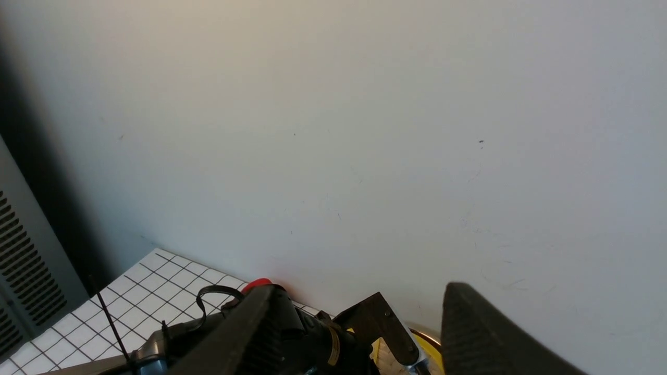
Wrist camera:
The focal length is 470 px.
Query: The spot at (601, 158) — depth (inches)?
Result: 17.5 in
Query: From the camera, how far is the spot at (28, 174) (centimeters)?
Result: 123.6 cm
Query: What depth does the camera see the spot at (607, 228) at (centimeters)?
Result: 48.1 cm
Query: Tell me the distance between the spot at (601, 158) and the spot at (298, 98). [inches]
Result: 13.8 in
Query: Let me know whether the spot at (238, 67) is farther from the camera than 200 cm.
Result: No
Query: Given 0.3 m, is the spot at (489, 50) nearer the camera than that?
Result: No
